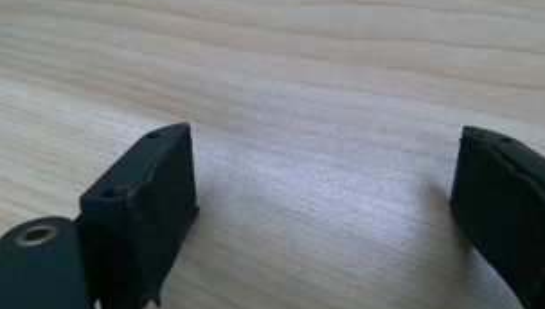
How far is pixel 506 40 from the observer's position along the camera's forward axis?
0.13m

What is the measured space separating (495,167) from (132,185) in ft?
0.22

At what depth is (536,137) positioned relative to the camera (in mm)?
112

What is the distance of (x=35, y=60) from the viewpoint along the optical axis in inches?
5.15

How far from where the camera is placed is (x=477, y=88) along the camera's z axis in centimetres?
12.0

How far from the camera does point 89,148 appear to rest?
0.12 metres

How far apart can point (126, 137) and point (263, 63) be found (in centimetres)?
4.8

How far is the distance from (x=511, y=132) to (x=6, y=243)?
0.12 meters

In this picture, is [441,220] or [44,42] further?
[44,42]

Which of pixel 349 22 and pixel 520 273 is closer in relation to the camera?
pixel 520 273

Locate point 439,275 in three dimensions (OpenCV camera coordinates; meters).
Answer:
(0.042, 0.030, 0.096)

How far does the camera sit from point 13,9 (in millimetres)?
141

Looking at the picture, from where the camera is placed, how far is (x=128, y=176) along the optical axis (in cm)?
6.9

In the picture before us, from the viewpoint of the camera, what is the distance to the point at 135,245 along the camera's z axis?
0.216ft

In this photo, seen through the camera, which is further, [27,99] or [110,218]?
[27,99]

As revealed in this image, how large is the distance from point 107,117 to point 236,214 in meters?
0.05

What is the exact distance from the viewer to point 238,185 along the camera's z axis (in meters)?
0.11

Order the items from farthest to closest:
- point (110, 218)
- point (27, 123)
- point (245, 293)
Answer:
point (27, 123) → point (245, 293) → point (110, 218)

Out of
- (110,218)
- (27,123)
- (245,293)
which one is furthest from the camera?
(27,123)

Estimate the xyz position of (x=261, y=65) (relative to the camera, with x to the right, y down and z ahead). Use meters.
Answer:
(-0.003, -0.029, 0.127)

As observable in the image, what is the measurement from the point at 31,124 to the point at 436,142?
121 millimetres

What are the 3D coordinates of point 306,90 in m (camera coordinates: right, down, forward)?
(0.011, -0.020, 0.122)

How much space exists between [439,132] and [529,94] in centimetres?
3.4
